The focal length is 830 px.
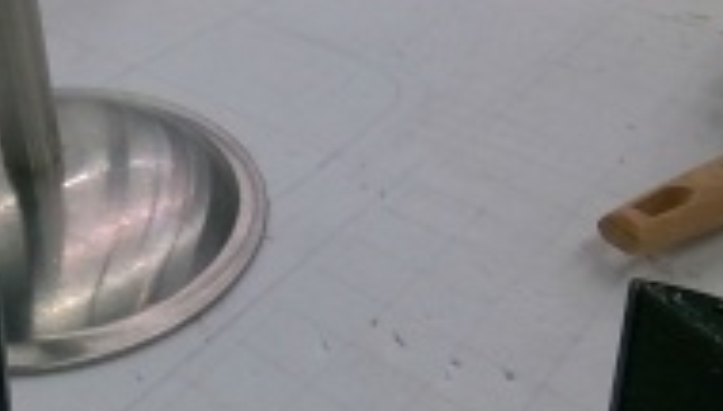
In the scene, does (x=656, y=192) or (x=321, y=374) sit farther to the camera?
(x=656, y=192)

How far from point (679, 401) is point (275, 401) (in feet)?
0.43

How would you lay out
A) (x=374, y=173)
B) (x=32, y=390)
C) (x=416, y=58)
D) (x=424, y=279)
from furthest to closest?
(x=416, y=58), (x=374, y=173), (x=424, y=279), (x=32, y=390)

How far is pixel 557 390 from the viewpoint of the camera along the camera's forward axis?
0.23 metres

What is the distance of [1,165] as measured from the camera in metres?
0.26

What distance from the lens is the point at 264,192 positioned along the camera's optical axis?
0.927 feet

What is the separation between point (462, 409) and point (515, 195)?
10.1 cm

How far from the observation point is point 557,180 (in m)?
0.31

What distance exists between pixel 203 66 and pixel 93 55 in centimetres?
4.8

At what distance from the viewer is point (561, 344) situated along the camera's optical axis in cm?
24.0

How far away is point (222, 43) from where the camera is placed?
1.200 feet

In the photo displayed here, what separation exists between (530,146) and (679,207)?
2.66 inches

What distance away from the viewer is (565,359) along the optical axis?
0.24m

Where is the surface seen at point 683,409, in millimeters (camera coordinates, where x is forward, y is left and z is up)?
(94, -34, -22)

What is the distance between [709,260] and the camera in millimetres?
279

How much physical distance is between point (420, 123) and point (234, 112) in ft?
0.23

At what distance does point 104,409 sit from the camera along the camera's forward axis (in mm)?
201

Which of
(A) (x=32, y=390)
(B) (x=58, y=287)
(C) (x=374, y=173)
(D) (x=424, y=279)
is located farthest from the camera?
(C) (x=374, y=173)

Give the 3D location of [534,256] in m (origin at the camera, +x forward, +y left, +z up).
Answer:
(0.270, -0.053, -0.017)

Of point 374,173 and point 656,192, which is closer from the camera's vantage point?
point 656,192

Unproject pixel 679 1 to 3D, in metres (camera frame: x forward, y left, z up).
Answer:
(0.445, -0.152, 0.098)

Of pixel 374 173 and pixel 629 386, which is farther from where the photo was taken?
pixel 374 173

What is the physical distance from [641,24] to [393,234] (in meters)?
0.21
